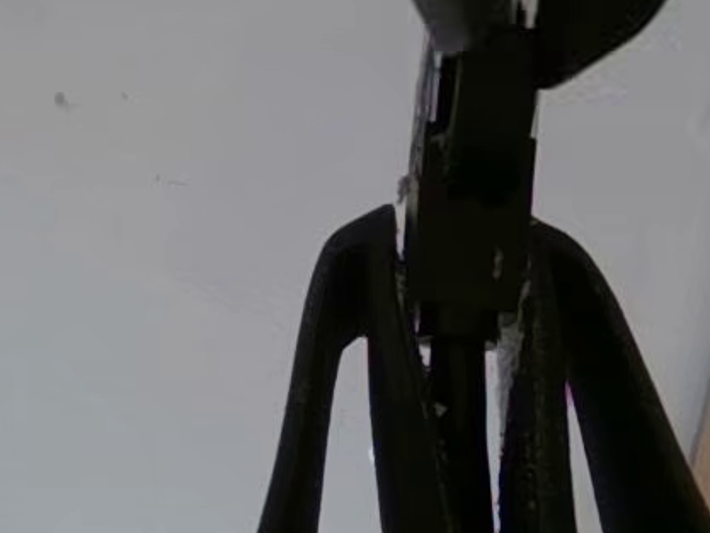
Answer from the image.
What's the 3D distance the spot at <12, 394> to the spot at <240, 273>?
Somewhere around 10.7 centimetres.
Find the depth of the spot at <555, 171>.
It's 53.4 centimetres away.
ok so the spot at <639, 268> and the spot at <147, 189>, which one is further away from the camera in this shot
It would be the spot at <639, 268>.
distance from camera to the spot at <240, 273>?
Its depth is about 48.2 centimetres.
Would the spot at <264, 40> be more than 70 centimetres from the camera in this shot?
No
